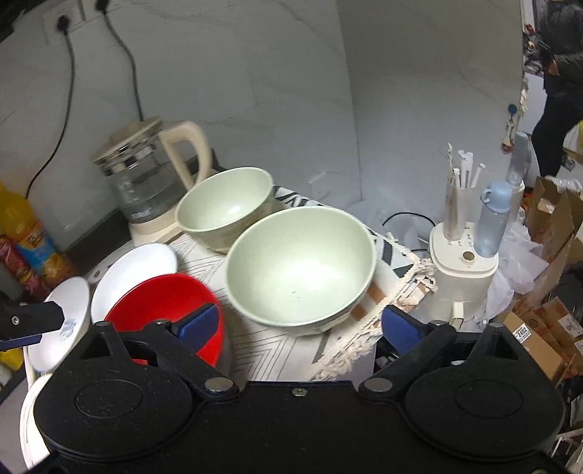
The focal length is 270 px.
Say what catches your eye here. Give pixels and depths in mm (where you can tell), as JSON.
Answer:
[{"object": "patterned mat", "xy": [262, 346], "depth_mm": 276}, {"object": "larger plate", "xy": [31, 419]}, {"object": "glass kettle", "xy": [145, 182]}]

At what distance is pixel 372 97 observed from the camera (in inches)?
31.61

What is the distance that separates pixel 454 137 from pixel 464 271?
394 millimetres

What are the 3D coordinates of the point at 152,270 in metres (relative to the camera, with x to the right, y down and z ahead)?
(-0.234, 0.050, 0.388)

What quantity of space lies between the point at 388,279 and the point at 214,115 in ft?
1.78

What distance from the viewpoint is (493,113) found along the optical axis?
0.52 metres

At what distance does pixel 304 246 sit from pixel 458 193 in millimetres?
425

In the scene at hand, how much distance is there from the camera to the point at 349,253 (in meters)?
0.29

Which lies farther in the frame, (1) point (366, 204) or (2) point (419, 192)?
(1) point (366, 204)

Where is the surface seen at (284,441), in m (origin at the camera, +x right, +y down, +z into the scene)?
(-0.003, 0.037, 0.040)

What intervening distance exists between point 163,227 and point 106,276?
13.5cm

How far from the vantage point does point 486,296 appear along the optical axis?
629 mm

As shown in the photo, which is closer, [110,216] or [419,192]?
[110,216]

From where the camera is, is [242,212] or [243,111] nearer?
[242,212]

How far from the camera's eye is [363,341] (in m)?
0.28

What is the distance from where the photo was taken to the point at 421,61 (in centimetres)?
58.8

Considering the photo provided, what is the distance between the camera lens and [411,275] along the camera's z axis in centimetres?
30.5

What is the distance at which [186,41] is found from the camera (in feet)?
1.46
